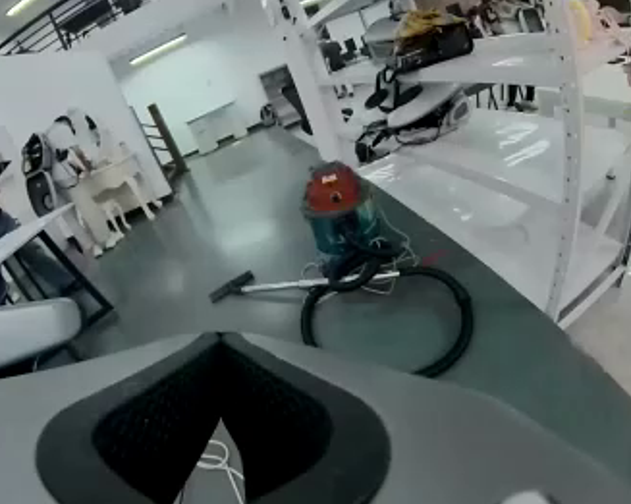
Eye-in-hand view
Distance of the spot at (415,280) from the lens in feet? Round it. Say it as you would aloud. Four feet.
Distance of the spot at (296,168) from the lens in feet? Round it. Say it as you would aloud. Nine feet.
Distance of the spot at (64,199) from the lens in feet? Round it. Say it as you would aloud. Seven feet.
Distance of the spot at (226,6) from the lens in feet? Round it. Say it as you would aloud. Fourteen feet.
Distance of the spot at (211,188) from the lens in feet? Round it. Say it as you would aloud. Eleven feet.
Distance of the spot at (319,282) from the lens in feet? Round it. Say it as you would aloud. Four feet.
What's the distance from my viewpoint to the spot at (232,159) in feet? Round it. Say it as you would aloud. Fourteen feet.
